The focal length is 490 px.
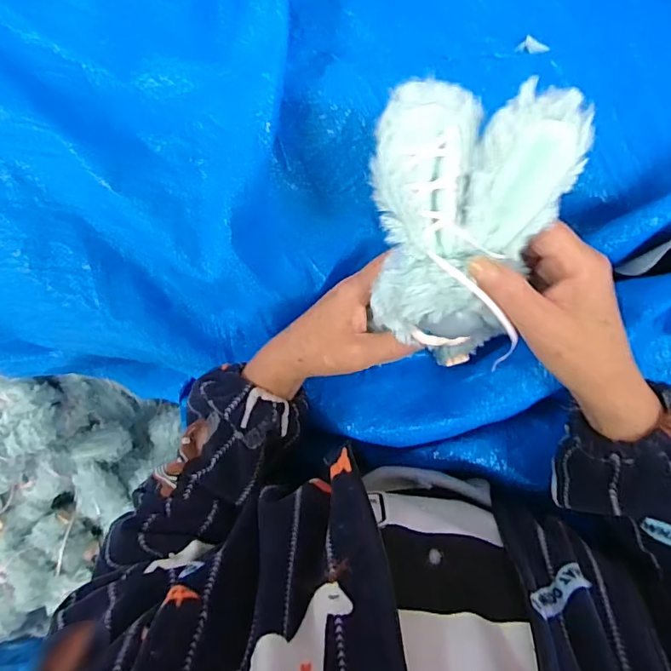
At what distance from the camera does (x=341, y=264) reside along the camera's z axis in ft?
1.382

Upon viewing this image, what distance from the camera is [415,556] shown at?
0.294 meters

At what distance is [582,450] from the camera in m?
0.305

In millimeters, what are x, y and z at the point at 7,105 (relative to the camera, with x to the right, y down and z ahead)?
(-260, -183, 386)

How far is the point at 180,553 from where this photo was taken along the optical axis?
326 mm

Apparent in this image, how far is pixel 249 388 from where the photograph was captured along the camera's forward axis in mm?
352

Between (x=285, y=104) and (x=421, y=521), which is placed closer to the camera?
(x=421, y=521)

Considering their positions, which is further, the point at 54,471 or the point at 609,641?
the point at 54,471

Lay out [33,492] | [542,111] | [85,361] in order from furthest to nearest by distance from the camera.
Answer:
[33,492] > [85,361] > [542,111]

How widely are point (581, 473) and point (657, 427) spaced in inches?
2.07

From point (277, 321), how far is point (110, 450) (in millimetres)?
430

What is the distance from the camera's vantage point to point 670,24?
1.255 ft

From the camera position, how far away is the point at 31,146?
395mm

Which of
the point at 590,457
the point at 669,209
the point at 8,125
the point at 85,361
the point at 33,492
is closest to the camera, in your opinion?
the point at 590,457

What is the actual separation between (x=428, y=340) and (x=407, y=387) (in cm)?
8.0

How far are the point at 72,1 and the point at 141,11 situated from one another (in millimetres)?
56

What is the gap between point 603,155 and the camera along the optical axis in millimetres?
377

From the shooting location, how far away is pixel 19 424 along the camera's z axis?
637 mm

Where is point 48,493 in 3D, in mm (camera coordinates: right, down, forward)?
(-402, 222, 683)

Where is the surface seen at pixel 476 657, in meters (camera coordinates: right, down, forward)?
(0.069, 0.158, 0.239)

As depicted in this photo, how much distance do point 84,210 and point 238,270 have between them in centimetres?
14.8

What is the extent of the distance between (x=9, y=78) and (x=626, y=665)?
1.852 feet

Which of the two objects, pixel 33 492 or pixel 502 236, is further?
pixel 33 492
